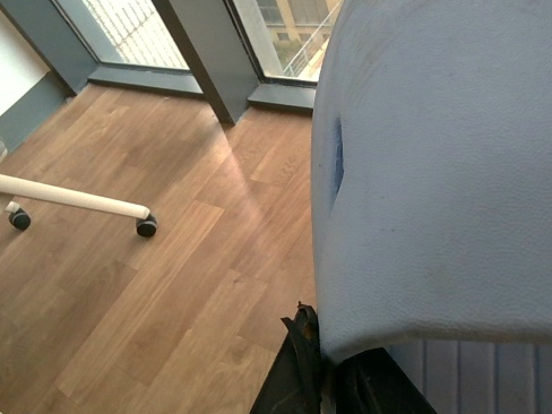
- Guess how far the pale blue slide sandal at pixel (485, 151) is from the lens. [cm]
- Its depth is about 6.7cm.
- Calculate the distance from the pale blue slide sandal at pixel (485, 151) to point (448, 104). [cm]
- About 1.1cm apart.
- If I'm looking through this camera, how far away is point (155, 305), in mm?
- 958mm from the camera.
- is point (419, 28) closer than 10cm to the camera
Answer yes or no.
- Yes.
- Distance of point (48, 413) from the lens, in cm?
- Point (48, 413) sits about 88.7cm away.
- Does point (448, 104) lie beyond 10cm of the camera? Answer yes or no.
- No.
